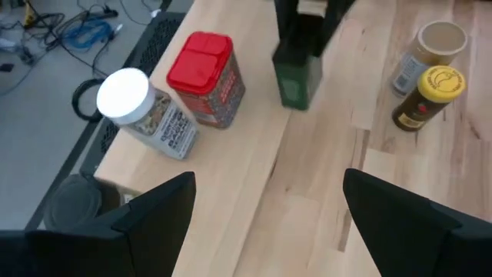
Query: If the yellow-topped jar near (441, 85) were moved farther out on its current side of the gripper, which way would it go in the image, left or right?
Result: Right
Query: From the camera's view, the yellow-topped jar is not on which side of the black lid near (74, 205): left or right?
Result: Left
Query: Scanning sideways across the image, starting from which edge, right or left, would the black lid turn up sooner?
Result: Left
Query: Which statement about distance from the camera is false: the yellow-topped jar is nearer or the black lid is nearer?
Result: The yellow-topped jar is nearer
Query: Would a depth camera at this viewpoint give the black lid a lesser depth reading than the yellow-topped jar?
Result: Yes
